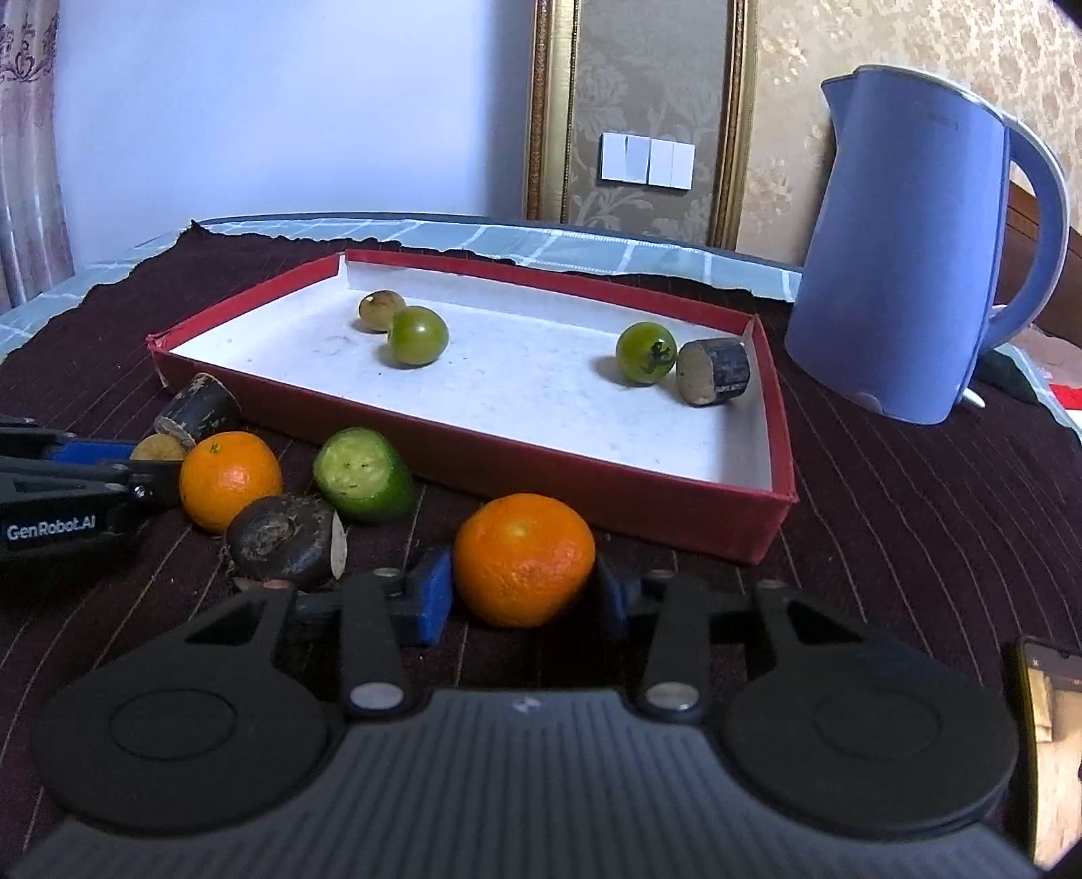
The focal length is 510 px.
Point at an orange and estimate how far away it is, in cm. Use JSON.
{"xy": [524, 554], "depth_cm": 12.3}
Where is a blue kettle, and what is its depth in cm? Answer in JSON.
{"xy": [892, 322], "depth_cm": 24.9}
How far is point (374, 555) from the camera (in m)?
0.17
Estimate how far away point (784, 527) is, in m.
0.18
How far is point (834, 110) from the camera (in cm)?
25.0
